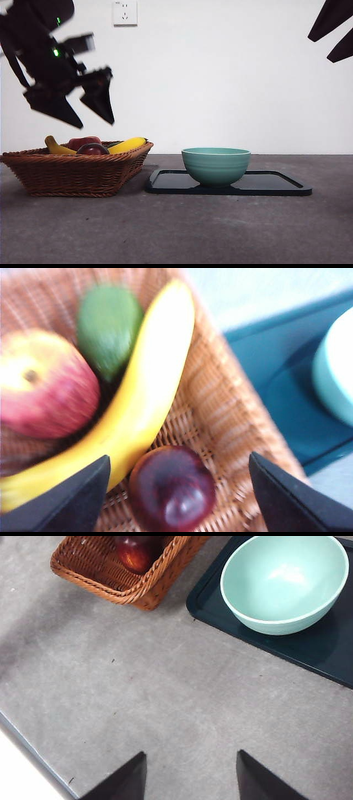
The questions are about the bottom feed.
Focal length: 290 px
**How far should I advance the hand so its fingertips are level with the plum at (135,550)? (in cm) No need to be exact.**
31cm

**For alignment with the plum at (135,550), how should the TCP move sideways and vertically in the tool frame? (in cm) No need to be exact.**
left: 7cm / up: 10cm

